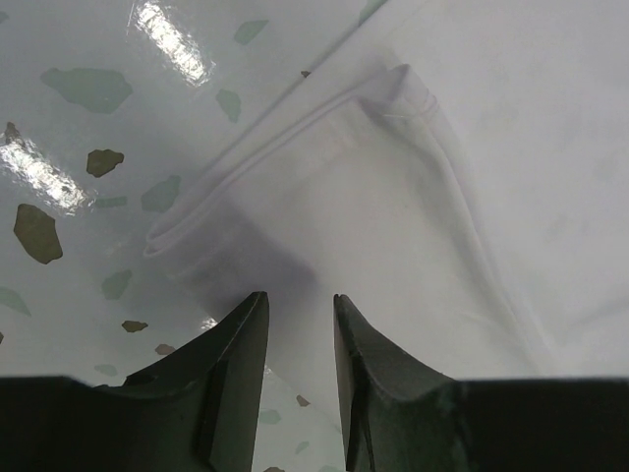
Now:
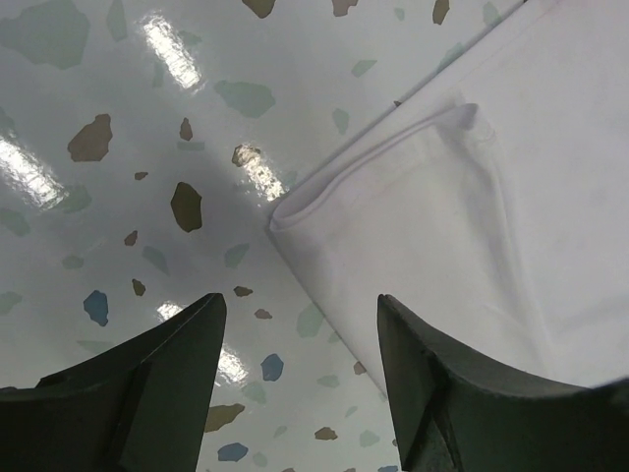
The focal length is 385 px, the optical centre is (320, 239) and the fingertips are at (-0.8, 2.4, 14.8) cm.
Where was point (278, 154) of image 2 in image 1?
[150, 156]
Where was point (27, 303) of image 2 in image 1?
out of view
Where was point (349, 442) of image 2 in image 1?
out of view
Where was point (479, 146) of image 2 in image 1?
[411, 121]
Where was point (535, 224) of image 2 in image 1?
[514, 211]
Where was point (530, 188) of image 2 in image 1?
[501, 166]
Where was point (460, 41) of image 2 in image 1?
out of view
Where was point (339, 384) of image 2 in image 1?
[281, 419]
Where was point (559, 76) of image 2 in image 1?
[530, 16]
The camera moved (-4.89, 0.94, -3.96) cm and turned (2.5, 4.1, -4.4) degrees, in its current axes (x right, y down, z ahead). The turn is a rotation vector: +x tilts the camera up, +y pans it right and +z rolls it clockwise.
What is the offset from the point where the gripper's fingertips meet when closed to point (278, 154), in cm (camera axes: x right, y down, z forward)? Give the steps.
In image 1: (150, 156)
Lens distortion: small
Without the rotation = (150, 156) rotated by (-2.5, -4.1, 4.4) degrees = (124, 157)
Disparity in x = 124 − 278 = -154 px
Pixels from centre = 124 − 320 = -196 px
Depth = (focal length × move right − pixels from centre × move ahead) ÷ disparity = (385 × (-4.89) − (-196) × (-3.96)) ÷ (-154) = (-1882.65 − 776.16) ÷ (-154) = -2658.81 ÷ (-154) = 17.3 cm
Right of the camera = (x − centre x) × depth ÷ focal length = (278 − 320) × 17.3 ÷ 385 = -1.9 cm
Down from the camera = (y − centre y) × depth ÷ focal length = (154 − 239) × 17.3 ÷ 385 = -3.8 cm
Offset = (right, down, depth) − fingertips = (-1.9, -3.8, 17.3) − (-0.8, 2.4, 14.8) = (-1.1, -6.2, 2.5) cm
Between the fingers? no
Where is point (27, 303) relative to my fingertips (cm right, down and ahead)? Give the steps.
In image 1: out of view, so can't triangulate
Depth ≈ 14.9 cm
Right of the camera ≈ -11.6 cm
Down from the camera ≈ 2.5 cm
Offset = (right, down, depth) − fingertips = (-11.6, 2.5, 14.9) − (-0.8, 2.4, 14.8) = (-10.8, 0.1, 0.1) cm
Between the fingers? no
